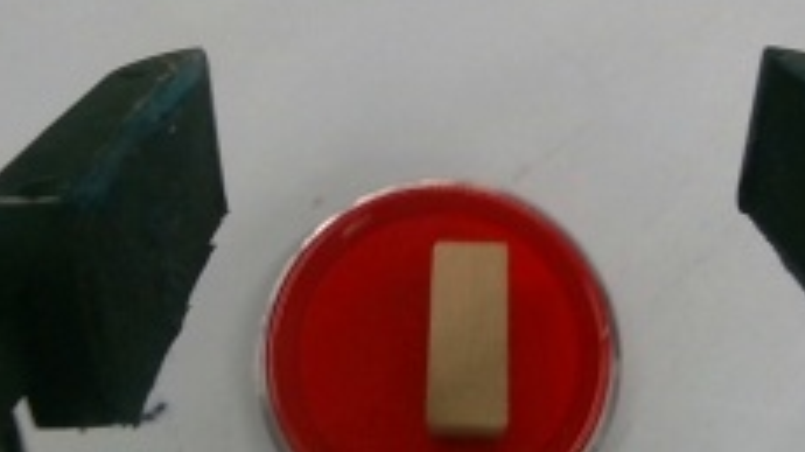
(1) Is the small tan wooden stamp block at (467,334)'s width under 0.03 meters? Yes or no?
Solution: Yes
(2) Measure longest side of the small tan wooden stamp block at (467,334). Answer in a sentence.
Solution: In the real world, the longest dimension of the small tan wooden stamp block at (467,334) is about 0.037 meters.
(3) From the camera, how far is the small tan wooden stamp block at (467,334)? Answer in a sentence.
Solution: The z-distance from the camera to the small tan wooden stamp block at (467,334) is 0.146 meters.
